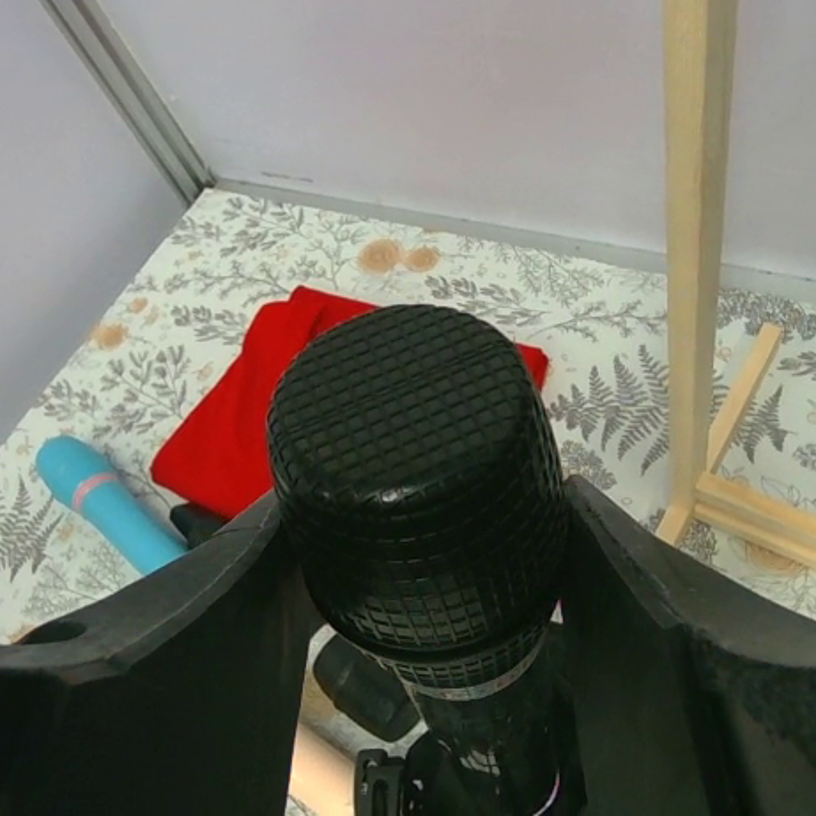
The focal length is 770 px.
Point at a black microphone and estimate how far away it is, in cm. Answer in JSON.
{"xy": [409, 436], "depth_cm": 10.2}
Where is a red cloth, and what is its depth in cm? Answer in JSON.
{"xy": [211, 462], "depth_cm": 55.0}
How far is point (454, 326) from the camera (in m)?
0.116
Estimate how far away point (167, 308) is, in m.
0.690
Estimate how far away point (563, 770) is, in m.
0.215
